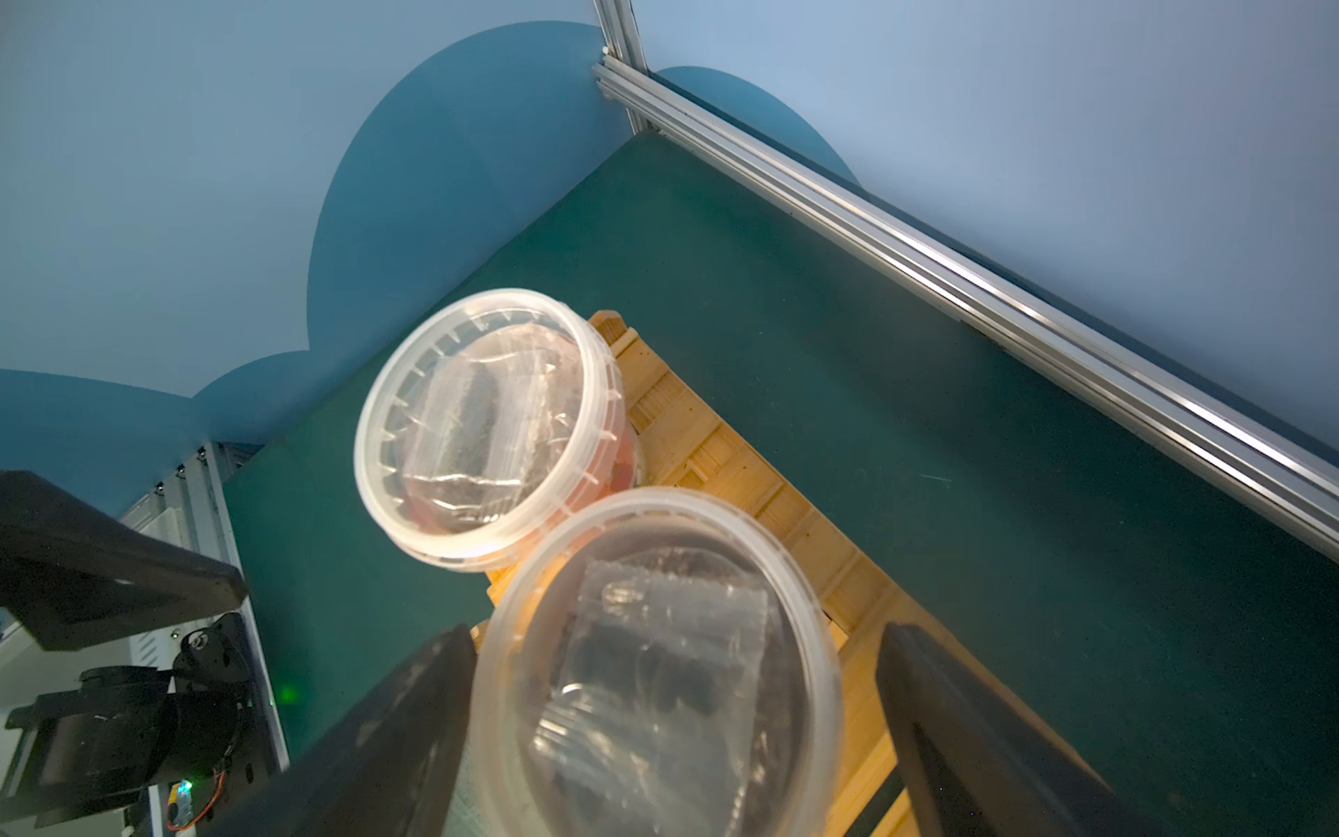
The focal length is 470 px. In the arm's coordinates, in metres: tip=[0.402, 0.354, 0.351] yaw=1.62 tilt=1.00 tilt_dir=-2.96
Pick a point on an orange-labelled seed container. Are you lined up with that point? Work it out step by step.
Orange-labelled seed container: at (660, 668)
Spot straight below the gripper: (674, 659)
Gap right in the image ≈ 0.000 m
Gap up in the image ≈ -0.002 m
Image right, in the arm's axes = (cos(yaw), sin(yaw)) = (cos(1.62), sin(1.62)) = (-0.049, 0.999)
Image up, in the arm's axes = (-sin(yaw), cos(yaw)) = (-0.999, -0.049)
Move = gap right * image right + gap up * image up = 0.000 * (-0.049, 0.999) + (-0.002) * (-0.999, -0.049) = (0.002, 0.000) m
Goal = tip + move = (0.402, 0.354) + (0.002, 0.000) = (0.404, 0.354) m
Length of the move = sqrt(0.002^2 + 0.000^2) = 0.002 m
Lined up (within 0.02 m)? 0.002 < 0.02, so yes
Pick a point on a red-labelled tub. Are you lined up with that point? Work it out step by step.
Red-labelled tub: at (494, 428)
Spot straight below the gripper: (674, 659)
Gap right in the image ≈ -0.044 m
Gap up in the image ≈ 0.047 m
Image right, in the arm's axes = (cos(yaw), sin(yaw)) = (cos(1.62), sin(1.62)) = (-0.049, 0.999)
Image up, in the arm's axes = (-sin(yaw), cos(yaw)) = (-0.999, -0.049)
Move = gap right * image right + gap up * image up = -0.044 * (-0.049, 0.999) + 0.047 * (-0.999, -0.049) = (-0.045, -0.046) m
Goal = tip + move = (0.402, 0.354) + (-0.045, -0.046) = (0.357, 0.308) m
Length of the move = sqrt((-0.045)^2 + (-0.046)^2) = 0.064 m
Lined up (within 0.02 m)? 0.064 >= 0.02, so no
